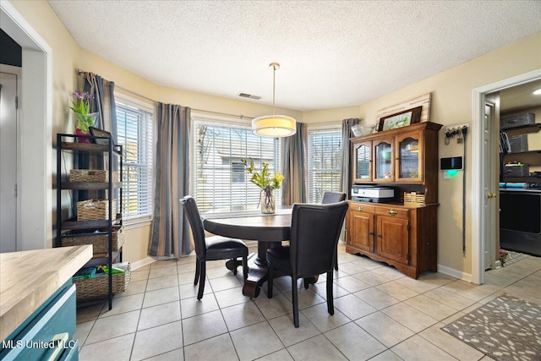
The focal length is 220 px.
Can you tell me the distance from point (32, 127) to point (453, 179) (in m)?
4.22

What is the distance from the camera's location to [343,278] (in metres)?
2.64

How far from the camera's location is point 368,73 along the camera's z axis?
2.85 meters

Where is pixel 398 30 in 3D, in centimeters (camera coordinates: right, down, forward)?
(117, -138, 202)

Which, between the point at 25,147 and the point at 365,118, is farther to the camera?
the point at 365,118

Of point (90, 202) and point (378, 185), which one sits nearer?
point (90, 202)

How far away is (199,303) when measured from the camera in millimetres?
2105

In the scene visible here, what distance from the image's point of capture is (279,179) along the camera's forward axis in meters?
2.61

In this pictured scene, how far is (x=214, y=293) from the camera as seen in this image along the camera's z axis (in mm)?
2285

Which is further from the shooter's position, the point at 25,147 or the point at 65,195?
the point at 65,195

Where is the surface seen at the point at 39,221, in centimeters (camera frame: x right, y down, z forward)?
(-177, 31, 168)

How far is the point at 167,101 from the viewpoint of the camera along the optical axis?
3.34m

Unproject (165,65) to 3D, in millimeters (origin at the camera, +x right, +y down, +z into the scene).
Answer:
(-1283, -1402, 2686)

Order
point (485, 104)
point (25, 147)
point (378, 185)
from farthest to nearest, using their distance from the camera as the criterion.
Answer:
point (378, 185)
point (485, 104)
point (25, 147)

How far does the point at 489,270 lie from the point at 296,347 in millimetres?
2936

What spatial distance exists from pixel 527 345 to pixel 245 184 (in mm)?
3516

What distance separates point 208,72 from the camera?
9.36 ft

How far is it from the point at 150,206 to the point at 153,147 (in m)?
0.86

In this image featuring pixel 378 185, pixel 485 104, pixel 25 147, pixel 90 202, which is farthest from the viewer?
pixel 378 185

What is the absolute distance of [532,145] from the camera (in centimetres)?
377

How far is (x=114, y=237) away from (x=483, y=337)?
3.21 meters

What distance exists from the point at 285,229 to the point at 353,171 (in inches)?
91.9

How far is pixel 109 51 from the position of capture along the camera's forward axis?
7.89 feet
